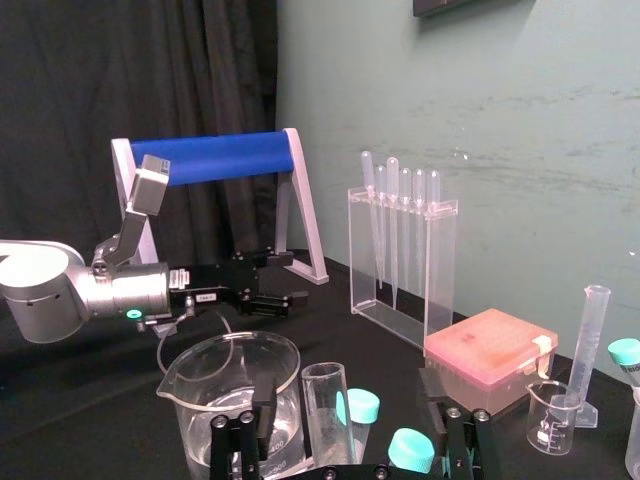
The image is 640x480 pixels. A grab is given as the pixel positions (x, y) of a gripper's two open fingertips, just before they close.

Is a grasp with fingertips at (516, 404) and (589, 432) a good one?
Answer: Yes

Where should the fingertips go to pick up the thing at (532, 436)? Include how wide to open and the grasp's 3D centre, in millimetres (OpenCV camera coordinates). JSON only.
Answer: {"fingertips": [[513, 406], [591, 437]], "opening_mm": 61, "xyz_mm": [199, 154, 344]}

